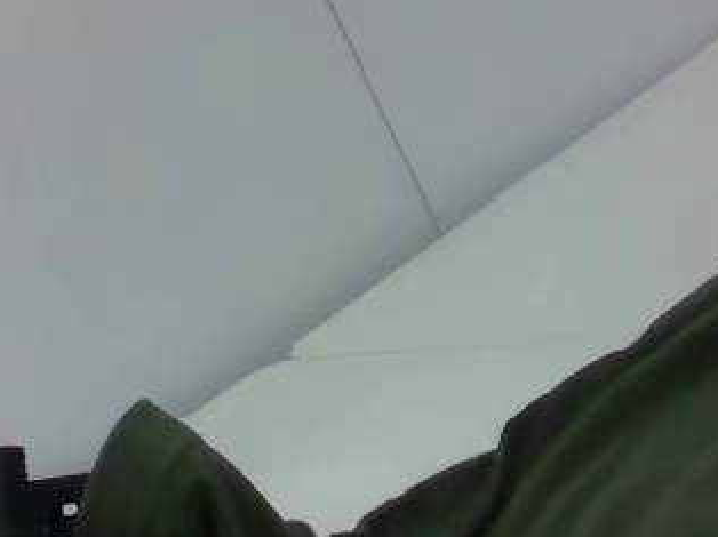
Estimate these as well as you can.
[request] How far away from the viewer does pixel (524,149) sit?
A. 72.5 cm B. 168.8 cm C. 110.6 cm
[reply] C
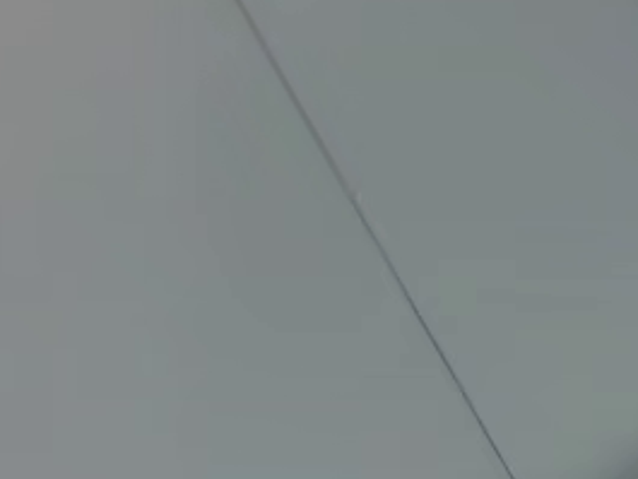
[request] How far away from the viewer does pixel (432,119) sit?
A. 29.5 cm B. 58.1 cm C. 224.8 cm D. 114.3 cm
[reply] D
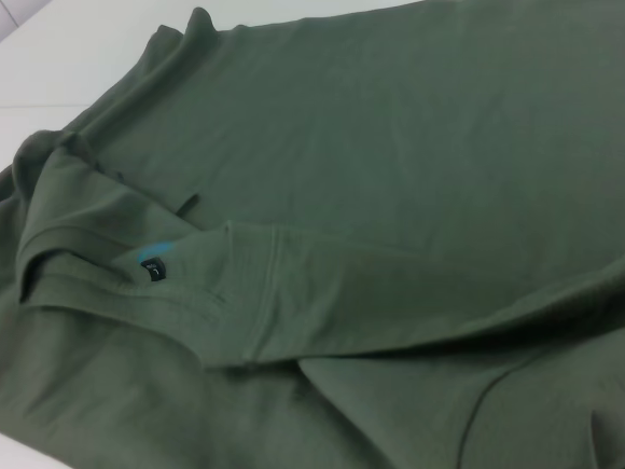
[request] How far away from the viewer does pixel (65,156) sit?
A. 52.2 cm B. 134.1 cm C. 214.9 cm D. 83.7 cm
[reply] A
